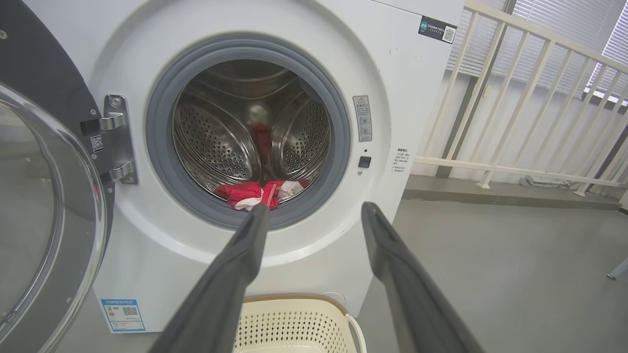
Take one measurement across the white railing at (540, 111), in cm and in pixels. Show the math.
True size ≈ 86.1 cm
Endpoints: (521, 174), (564, 38)
Size in the image = √((564 - 521)² + (174 - 38)²) = 143 px
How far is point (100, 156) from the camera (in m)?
0.30
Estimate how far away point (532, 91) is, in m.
1.33
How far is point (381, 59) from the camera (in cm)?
36.4
